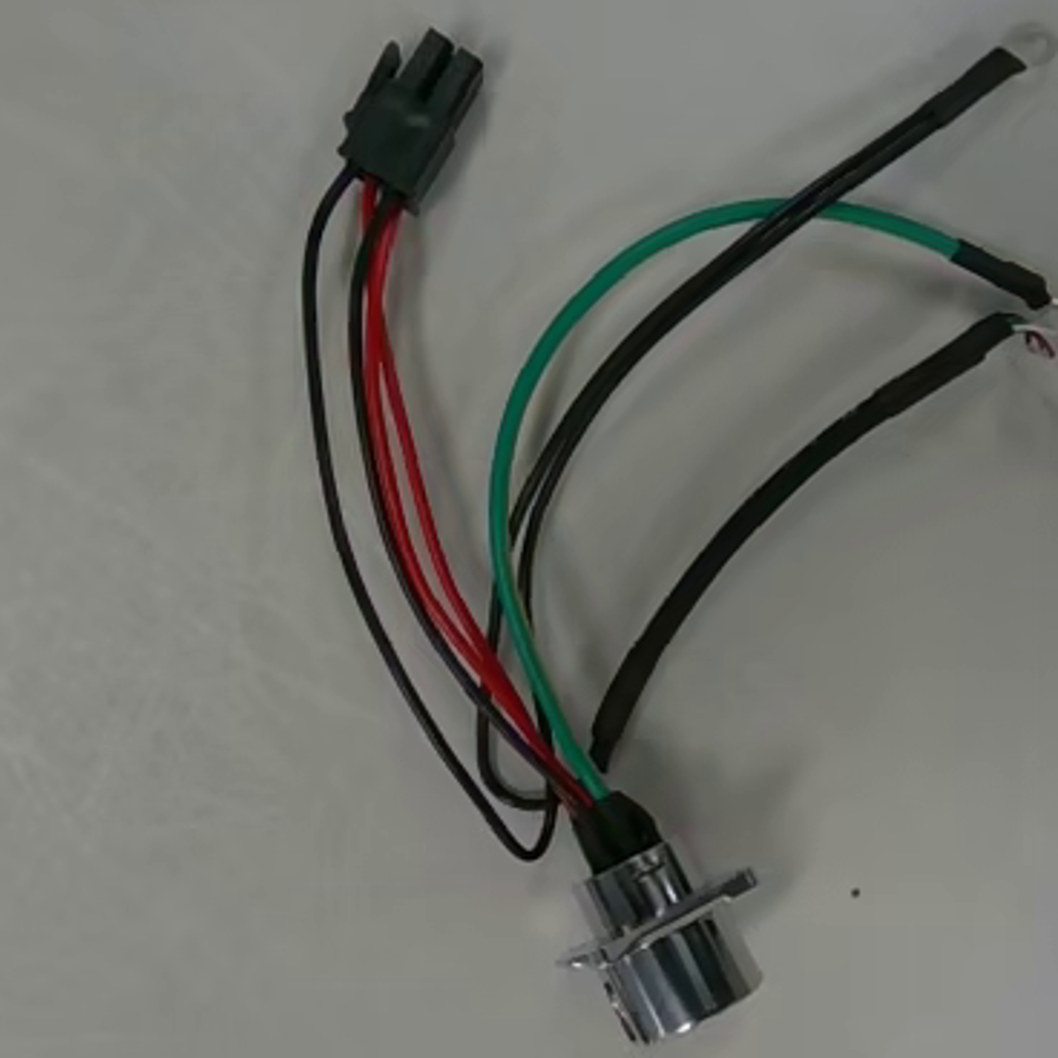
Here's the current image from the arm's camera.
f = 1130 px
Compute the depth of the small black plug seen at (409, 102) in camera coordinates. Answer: Its depth is about 17 centimeters.
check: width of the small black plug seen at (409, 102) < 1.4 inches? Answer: Yes
